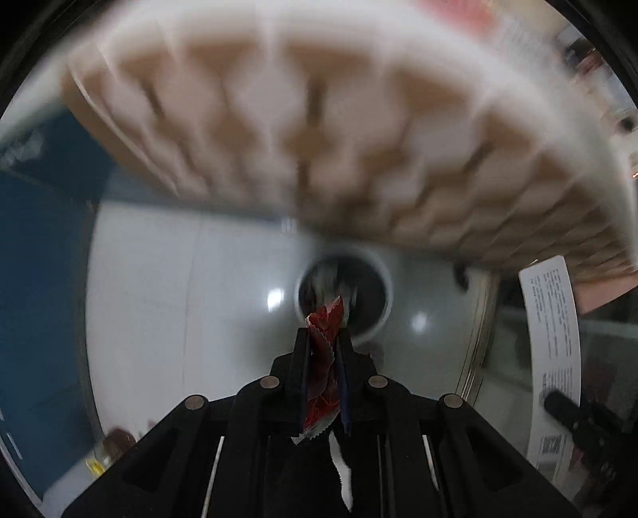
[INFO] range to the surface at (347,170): 20.2 cm
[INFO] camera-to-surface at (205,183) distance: 26.7 cm
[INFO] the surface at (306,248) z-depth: 89.8 cm
